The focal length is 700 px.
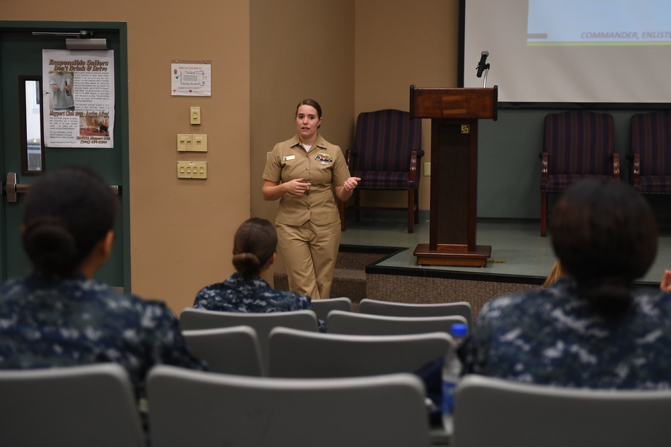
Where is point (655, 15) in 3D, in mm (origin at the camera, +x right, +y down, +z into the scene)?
(2821, -1841, 6176)

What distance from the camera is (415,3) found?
6.77 meters

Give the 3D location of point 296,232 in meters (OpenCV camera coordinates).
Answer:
(-0.24, 0.05, 4.31)

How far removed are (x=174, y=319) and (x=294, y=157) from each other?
287 centimetres

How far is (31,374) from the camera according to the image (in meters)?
1.22

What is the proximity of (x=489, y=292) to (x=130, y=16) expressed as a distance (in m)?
2.91

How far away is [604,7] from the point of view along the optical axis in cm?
628

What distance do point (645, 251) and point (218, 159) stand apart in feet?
11.9

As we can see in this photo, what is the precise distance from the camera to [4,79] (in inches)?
186

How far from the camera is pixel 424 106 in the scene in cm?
426

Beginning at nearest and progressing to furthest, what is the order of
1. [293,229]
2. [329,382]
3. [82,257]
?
[329,382]
[82,257]
[293,229]

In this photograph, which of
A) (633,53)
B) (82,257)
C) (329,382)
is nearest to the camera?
(329,382)

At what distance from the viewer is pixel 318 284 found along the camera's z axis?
4.45 metres

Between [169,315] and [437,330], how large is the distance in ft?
2.91

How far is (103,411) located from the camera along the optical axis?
1.25 meters

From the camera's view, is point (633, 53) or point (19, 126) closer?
point (19, 126)

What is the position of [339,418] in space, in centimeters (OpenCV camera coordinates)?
(1, 33, 119)

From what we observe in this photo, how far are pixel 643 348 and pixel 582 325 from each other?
0.12 m

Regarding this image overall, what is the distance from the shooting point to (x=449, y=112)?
4227 mm

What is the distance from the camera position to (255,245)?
2.43m

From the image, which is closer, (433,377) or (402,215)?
(433,377)

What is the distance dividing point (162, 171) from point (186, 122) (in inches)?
14.6

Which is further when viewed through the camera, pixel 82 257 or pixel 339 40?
pixel 339 40
